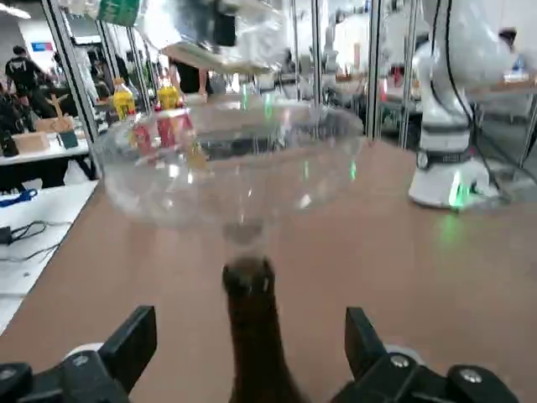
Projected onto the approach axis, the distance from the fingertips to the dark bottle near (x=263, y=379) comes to 4 centimeters.
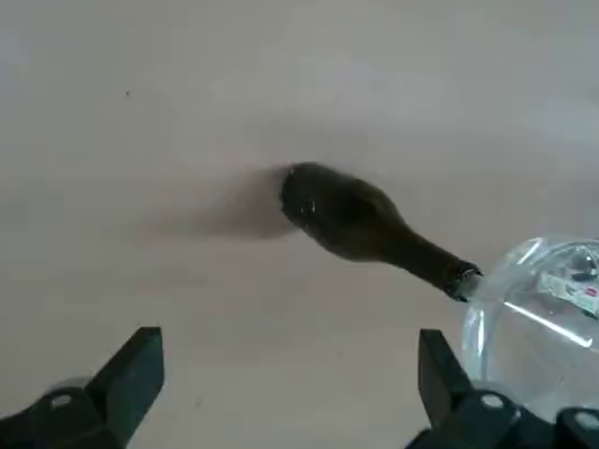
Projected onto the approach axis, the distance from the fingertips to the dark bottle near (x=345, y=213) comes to 28 centimeters.
